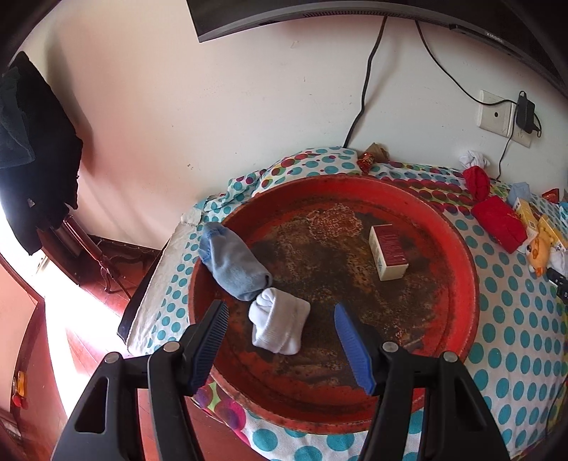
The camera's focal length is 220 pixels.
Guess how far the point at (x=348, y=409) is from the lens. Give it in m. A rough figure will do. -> ~0.15 m
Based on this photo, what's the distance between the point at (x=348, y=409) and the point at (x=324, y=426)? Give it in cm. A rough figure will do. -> ~4 cm
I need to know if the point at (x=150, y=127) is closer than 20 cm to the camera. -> no
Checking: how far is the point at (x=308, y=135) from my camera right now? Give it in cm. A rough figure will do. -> ~42 cm
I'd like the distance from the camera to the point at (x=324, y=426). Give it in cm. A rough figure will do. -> ~11 cm
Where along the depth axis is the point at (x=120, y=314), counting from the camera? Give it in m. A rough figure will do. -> ~1.00 m
